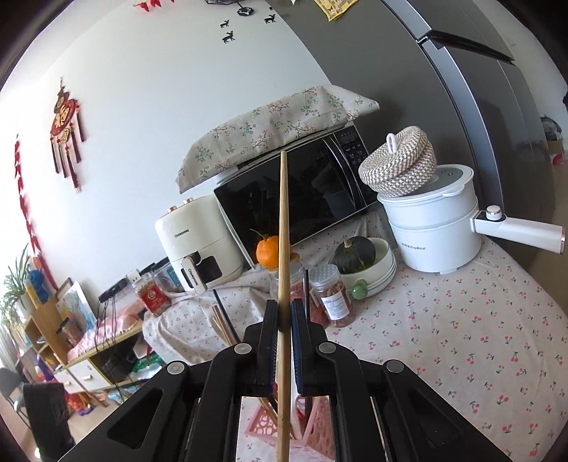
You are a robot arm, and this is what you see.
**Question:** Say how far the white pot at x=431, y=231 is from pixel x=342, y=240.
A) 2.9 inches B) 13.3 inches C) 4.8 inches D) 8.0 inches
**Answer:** B)

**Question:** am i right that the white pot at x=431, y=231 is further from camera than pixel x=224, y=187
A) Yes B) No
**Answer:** B)

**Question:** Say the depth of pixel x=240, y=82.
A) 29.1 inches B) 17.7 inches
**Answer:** A)

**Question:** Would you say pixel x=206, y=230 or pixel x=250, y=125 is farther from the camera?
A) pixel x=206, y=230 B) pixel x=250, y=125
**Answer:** A)

